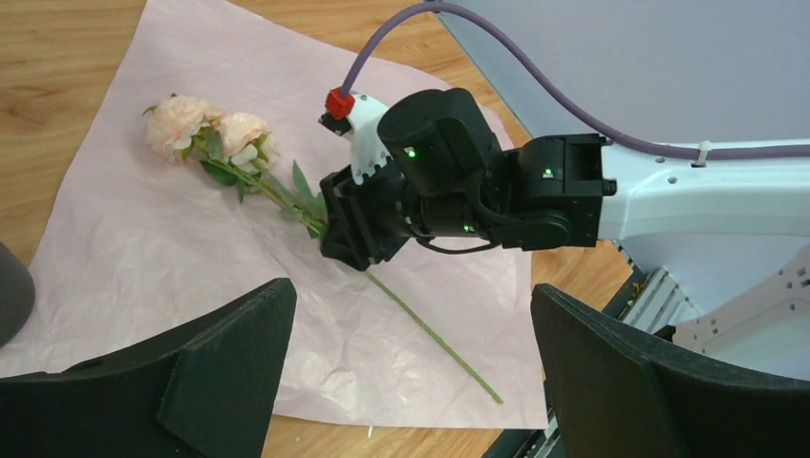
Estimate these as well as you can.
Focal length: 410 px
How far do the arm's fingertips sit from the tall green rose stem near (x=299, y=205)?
35.9 centimetres.
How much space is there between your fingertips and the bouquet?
34.4 centimetres.
